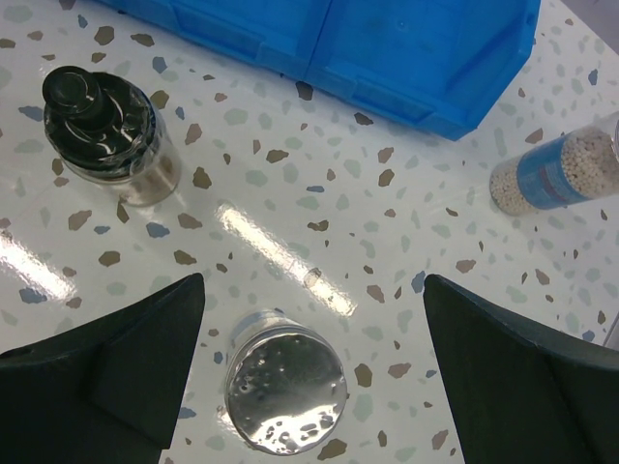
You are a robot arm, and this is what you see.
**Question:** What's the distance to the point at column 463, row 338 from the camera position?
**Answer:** About 4.2 in.

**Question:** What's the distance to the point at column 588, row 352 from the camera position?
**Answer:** About 2.8 in.

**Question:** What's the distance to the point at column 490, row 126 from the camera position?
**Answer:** About 15.6 in.

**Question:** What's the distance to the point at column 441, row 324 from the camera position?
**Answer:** About 5.0 in.

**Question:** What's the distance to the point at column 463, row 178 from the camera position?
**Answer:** About 15.1 in.

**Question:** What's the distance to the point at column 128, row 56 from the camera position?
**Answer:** About 12.8 in.

